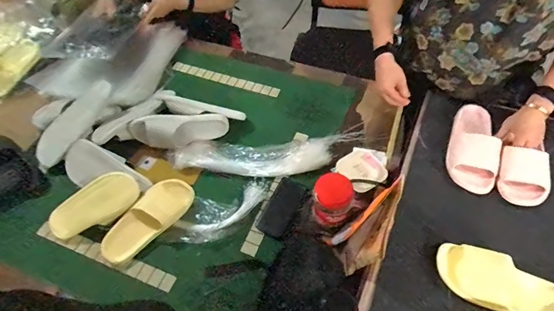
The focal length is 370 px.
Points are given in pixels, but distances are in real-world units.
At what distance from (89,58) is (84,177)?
326 millimetres

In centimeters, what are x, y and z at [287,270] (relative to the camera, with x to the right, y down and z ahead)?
(2.5, 26.5, 85.0)

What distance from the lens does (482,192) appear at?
2.771 ft

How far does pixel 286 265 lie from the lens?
0.857 meters

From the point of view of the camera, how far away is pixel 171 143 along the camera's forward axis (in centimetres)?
101.5

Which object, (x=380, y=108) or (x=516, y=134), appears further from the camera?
(x=380, y=108)

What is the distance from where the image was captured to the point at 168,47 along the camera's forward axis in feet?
3.744

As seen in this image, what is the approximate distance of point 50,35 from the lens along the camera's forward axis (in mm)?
1152

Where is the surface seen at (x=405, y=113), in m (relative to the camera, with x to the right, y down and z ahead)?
(0.368, -0.120, 1.062)

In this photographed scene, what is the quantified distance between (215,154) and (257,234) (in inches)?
9.87

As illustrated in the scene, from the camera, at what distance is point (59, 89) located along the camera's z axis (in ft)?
3.620

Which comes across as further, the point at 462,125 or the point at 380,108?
the point at 380,108

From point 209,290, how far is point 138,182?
302 millimetres

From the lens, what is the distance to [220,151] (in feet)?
3.333

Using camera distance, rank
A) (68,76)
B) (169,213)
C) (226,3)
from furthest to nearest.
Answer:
(226,3) > (68,76) > (169,213)

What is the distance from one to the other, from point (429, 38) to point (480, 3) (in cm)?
13.4

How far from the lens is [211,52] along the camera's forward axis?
1.240 m

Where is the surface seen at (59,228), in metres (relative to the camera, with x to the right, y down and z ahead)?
(-0.511, 0.171, 0.866)

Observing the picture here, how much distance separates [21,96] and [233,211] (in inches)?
29.75

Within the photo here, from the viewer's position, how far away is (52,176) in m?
0.982

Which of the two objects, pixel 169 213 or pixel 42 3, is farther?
pixel 42 3

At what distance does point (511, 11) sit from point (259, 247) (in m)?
0.765

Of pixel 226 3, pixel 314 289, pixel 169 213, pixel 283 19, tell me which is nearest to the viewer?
pixel 314 289
